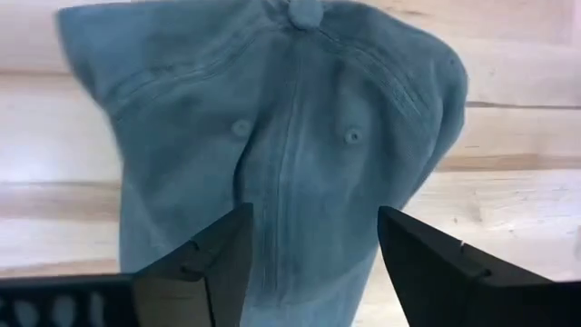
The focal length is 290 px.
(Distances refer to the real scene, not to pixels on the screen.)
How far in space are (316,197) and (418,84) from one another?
3.18 inches

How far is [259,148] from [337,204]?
1.97 inches

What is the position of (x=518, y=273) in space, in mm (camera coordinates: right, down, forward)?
(47, 22, 61)

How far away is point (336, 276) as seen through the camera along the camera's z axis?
161 millimetres

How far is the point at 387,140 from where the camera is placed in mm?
155

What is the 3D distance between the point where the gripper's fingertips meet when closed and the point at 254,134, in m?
0.056

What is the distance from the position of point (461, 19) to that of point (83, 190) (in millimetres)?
290

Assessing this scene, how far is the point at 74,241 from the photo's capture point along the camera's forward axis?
17.1 cm

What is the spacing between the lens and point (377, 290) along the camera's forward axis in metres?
0.229

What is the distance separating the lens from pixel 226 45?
0.463 feet

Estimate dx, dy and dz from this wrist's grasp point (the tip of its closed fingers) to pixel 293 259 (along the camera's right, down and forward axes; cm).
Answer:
(-1.0, 2.9, 4.2)

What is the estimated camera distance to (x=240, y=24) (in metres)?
0.142

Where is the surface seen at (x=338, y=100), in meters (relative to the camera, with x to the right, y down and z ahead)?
(0.023, -0.034, 0.149)

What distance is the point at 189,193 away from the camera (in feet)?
0.461

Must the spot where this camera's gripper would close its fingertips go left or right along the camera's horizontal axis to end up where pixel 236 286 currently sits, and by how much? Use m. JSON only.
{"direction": "left", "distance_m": 0.026}

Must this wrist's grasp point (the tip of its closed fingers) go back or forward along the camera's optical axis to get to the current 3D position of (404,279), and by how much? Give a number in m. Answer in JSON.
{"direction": "back", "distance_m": 0.023}

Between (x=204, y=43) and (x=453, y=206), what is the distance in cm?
22.6

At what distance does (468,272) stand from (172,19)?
0.499ft

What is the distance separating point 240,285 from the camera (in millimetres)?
85

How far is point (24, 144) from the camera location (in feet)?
0.520

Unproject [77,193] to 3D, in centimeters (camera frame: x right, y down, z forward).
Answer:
(-12.5, 1.6, 16.9)

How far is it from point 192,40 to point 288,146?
68mm
